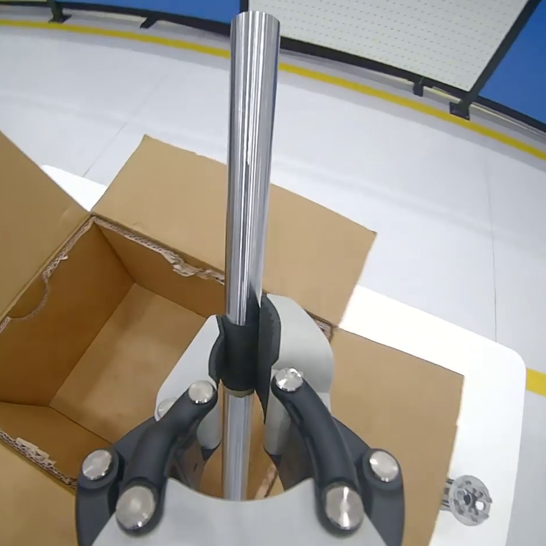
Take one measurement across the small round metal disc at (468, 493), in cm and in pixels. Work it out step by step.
Actual span: about 5.7 cm
Edge pixels: (462, 522), (473, 475)
Span in the image = sqrt((473 - 462)^2 + (522 - 475)^2) = 48 px
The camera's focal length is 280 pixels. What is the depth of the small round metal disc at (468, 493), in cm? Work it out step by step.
Distance = focal length * actual span / span in the image = 280 * 5.7 / 48 = 33.2 cm
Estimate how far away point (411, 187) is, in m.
1.46
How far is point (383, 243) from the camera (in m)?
1.29
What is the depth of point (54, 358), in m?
0.36
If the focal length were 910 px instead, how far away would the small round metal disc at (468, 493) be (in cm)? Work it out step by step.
Distance = focal length * actual span / span in the image = 910 * 5.7 / 48 = 108.1 cm
